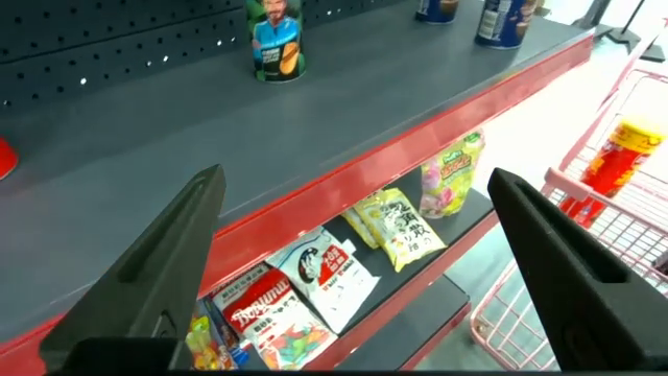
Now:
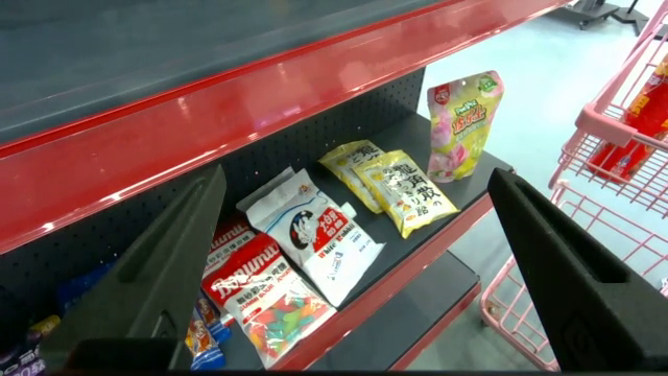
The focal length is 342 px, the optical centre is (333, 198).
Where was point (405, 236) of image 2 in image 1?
[398, 270]
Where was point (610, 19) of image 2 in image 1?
[604, 39]
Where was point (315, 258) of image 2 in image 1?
[320, 291]
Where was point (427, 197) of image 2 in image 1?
[418, 234]
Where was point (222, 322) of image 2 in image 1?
[241, 346]
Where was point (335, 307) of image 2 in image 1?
[336, 334]
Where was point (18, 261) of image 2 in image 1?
hidden
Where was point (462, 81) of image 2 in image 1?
hidden
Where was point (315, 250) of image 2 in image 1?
[320, 283]
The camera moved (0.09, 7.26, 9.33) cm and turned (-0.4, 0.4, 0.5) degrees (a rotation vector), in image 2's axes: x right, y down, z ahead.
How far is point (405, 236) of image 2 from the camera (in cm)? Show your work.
Match in image 1: (398, 270)
Lens distortion: small
Without the rotation = (398, 270) rotated by (0.4, -0.4, -0.5) degrees = (396, 267)
Shift in y = 267 - 236 = 31 px
Pixels from centre = 267 - 198 = 69 px
Depth = (focal length * move down - pixels from centre * move ahead) / shift = (342 * 7.26 - 69 * 9.33) / 31 = (2482.92 - 643.77) / 31 = 1839.15 / 31 = 59.3 cm
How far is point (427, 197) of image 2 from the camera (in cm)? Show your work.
Match in image 1: (418, 234)
Lens distortion: small
Without the rotation = (418, 234) rotated by (0.4, -0.4, -0.5) degrees = (416, 231)
Shift in y = 231 - 197 = 34 px
Pixels from centre = 231 - 198 = 33 px
Depth = (focal length * move down - pixels from centre * move ahead) / shift = (342 * 7.26 - 33 * 9.33) / 34 = (2482.92 - 307.89) / 34 = 2175.03 / 34 = 64.0 cm
